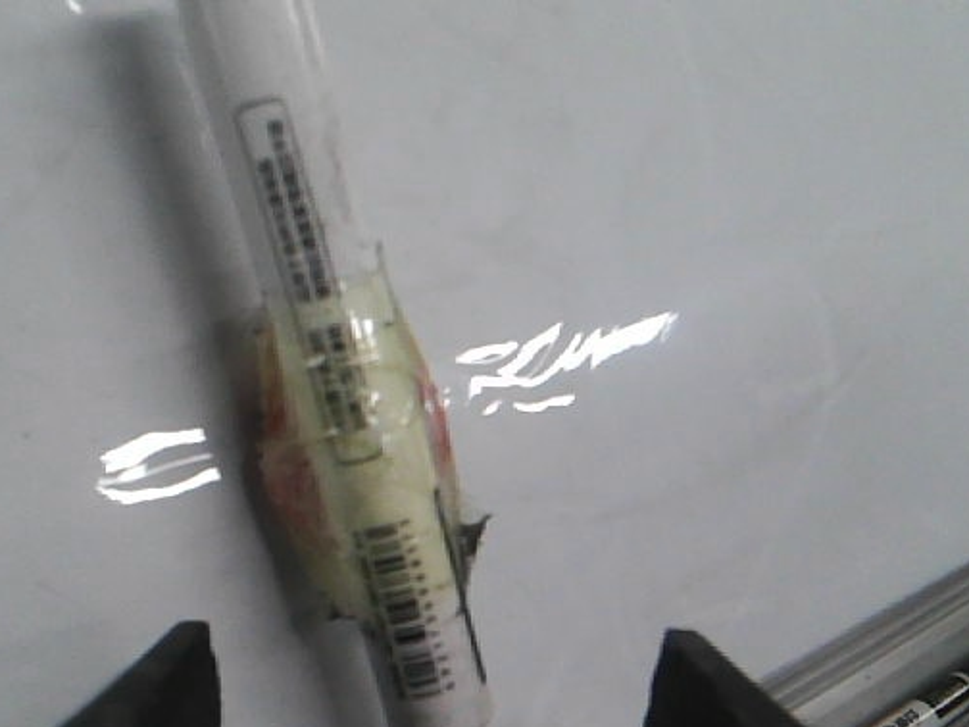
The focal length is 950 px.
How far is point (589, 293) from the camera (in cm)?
16.9
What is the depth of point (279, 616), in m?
0.139
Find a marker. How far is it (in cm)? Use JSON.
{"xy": [356, 456], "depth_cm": 12.0}
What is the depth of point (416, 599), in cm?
12.4
